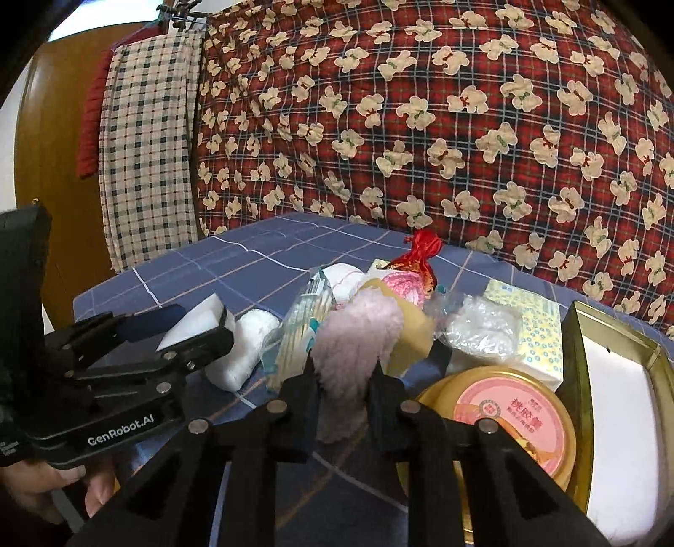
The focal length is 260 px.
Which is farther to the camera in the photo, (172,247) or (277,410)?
(172,247)

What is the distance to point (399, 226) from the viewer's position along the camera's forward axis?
0.534 m

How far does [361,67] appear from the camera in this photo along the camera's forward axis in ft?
1.260

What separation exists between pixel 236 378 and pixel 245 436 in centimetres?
12.1

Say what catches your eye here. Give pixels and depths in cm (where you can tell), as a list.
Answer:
- cotton swab pack (303,333): 17.6 cm
- fluffy pale pink puff (354,337): 10.3 cm
- pink lid (506,425)
- red pouch (421,253): 27.4 cm
- tissue pack (539,333): 16.5 cm
- gold box (577,337)

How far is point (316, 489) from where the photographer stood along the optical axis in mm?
119

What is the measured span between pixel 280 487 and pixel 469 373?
5.25 inches

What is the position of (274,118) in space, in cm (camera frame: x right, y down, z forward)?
(-17.0, -44.2, 54.8)

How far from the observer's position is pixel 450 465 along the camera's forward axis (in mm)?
51

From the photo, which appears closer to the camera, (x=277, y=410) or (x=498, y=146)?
(x=277, y=410)

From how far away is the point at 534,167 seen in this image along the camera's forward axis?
31.7cm

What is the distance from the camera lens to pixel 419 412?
0.075 metres

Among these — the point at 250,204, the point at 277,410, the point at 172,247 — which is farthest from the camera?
the point at 172,247

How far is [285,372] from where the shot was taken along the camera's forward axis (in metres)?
0.158

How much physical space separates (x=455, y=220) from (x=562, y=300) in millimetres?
255

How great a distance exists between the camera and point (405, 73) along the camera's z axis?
34.9 cm

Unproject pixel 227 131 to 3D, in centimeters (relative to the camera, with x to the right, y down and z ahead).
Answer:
(-37.3, -52.2, 67.9)

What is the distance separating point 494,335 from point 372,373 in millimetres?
101
